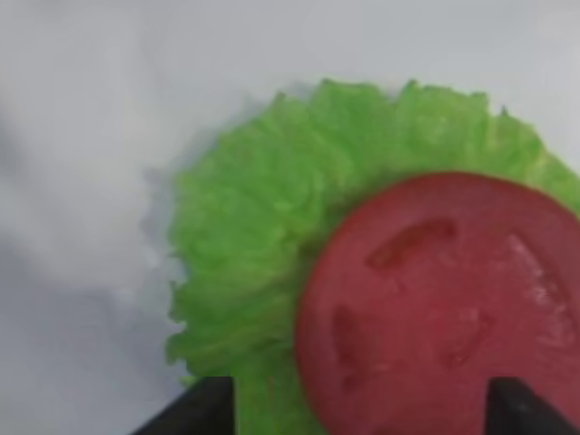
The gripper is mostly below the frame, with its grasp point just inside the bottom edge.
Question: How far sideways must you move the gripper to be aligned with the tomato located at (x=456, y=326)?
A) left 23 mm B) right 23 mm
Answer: B

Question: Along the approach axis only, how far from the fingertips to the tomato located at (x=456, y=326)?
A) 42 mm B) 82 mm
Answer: A

